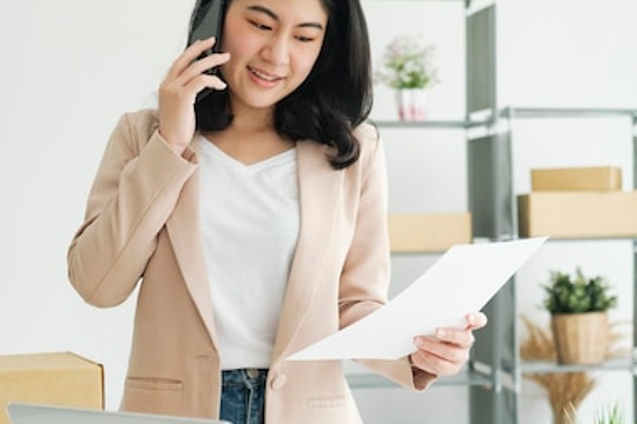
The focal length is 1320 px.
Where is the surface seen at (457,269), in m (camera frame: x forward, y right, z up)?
(1.63, 0.17, -0.07)

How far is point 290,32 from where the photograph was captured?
203 centimetres

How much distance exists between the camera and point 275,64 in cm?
201

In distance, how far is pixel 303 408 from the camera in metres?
1.98

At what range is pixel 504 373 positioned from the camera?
167 inches

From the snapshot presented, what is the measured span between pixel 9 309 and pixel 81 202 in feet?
1.37

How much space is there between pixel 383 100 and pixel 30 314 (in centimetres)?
137

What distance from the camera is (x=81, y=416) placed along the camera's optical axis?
1427 millimetres

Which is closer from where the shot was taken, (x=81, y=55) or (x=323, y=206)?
(x=323, y=206)

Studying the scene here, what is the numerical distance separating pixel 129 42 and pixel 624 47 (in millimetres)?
1720

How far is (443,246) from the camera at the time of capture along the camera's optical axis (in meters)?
4.13

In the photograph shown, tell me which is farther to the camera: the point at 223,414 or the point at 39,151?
the point at 39,151

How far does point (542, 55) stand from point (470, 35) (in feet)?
1.25

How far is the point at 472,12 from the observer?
14.2 ft

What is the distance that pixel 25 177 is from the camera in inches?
170

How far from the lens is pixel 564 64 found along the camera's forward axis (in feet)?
15.2

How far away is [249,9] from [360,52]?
207 mm

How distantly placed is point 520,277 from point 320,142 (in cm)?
260

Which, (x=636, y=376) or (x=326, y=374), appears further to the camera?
(x=636, y=376)

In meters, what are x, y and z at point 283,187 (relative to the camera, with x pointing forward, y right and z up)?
(2.10, -0.06, 0.04)

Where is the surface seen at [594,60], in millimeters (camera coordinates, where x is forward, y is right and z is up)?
(4640, 968, 531)
